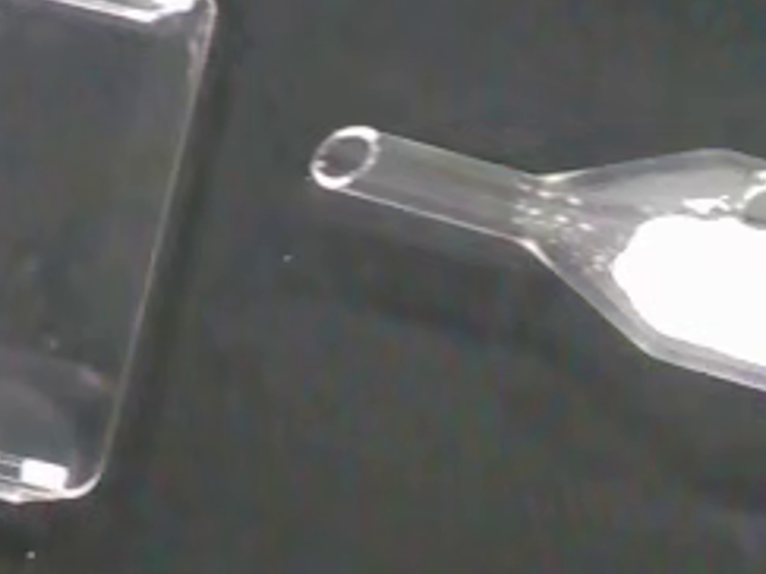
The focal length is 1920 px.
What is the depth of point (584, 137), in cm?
33.2
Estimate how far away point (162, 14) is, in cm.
33.6
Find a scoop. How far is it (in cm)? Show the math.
Position in the image: (748, 269)
Edges: (621, 329), (672, 156)
Apparent size = √((672 - 621)² + (329 - 156)²) = 180 px
Actual size ≈ 2.9 cm
Depth = focal length · actual size / apparent size = 1920 · 2.9 / 180 = 30.9 cm
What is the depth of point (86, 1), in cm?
33.6
